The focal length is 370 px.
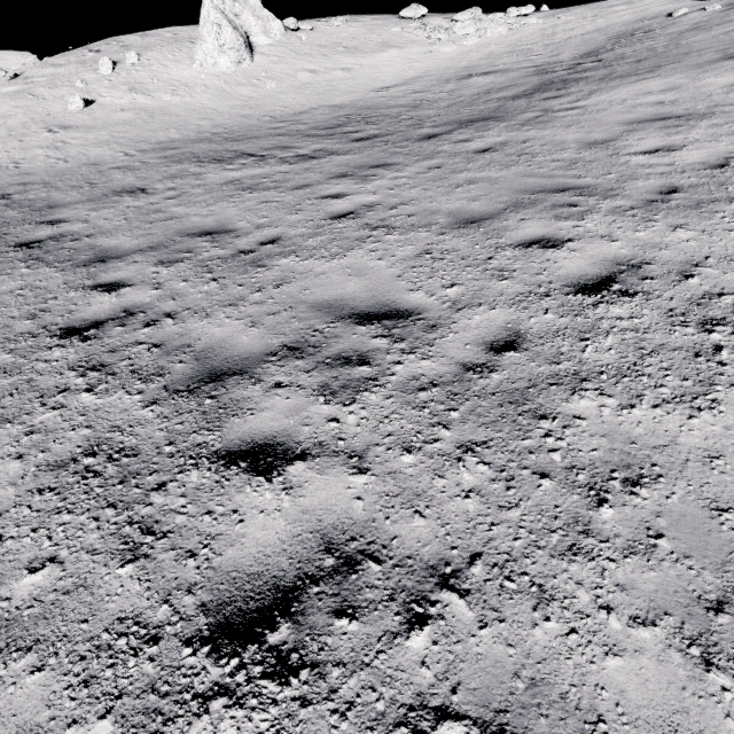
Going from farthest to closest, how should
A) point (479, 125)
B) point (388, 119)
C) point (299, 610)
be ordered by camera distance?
point (388, 119) → point (479, 125) → point (299, 610)

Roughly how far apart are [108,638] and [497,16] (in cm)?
2996

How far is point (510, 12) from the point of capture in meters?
20.5

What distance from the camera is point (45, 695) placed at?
1813 mm

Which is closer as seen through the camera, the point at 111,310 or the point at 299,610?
the point at 299,610

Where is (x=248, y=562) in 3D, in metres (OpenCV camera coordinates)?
(-0.71, 1.16, 2.19)

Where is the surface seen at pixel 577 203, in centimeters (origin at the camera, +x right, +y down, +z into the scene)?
(303, -235, 528)

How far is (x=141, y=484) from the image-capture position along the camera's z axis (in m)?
2.67

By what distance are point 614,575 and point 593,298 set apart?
265cm

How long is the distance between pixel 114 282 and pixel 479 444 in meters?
5.41

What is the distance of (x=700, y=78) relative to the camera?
8.74 meters

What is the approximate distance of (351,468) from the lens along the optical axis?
102 inches

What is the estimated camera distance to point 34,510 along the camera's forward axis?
2.59 meters

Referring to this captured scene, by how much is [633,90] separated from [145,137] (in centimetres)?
1494

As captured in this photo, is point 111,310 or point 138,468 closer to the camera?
point 138,468

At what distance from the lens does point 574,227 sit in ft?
15.5

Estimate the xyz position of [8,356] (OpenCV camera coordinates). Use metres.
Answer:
(-4.01, -0.12, 4.11)

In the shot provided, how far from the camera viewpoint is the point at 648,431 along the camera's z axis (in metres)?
2.54

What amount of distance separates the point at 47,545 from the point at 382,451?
2.28 meters

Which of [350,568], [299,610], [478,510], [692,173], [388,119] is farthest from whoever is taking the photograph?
[388,119]

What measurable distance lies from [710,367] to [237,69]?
74.7 ft

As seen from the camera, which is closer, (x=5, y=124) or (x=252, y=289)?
(x=252, y=289)

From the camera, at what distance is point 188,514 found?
2455 mm
